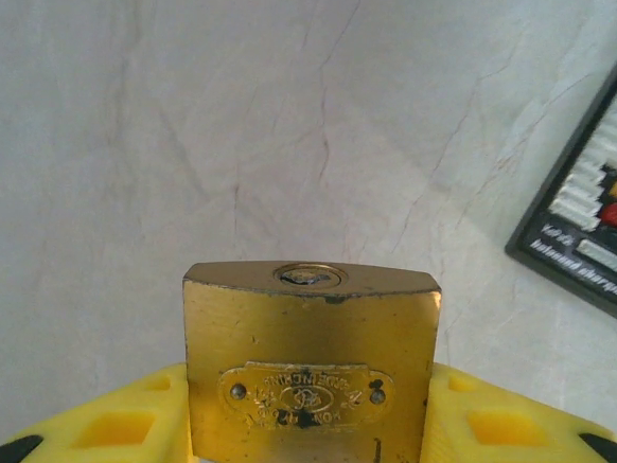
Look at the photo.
Which of these two is further from the camera: pixel column 207, row 425, pixel column 45, row 56? Tell me briefly.
Answer: Pixel column 45, row 56, by depth.
Pixel column 45, row 56 and pixel column 395, row 22: distance? (Unit: centimeters) Tell me briefly.
Answer: Estimated: 21.8 centimeters.
Along the viewing direction, how far away is pixel column 395, row 22? (Unit: centimeters) Tell me briefly.
Answer: About 23.6 centimeters from the camera.
Let me know the depth of pixel column 67, row 320. (Unit: centimeters) Tell me briefly.
Answer: 22.3 centimeters from the camera.
What depth would a depth sensor at the camera report for pixel column 453, row 137? (Unit: centimeters) Tell me briefly.
Answer: 21.8 centimeters or so.
How far is pixel column 249, row 61 from where the picture was taken? (Unit: centimeters) Tell me briefly.
Answer: Approximately 24.2 centimeters.
Could you estimate how far pixel column 3, row 259 is from the camera? (Unit: centimeters) Tell me briefly.
Answer: It's about 23.5 centimeters away.
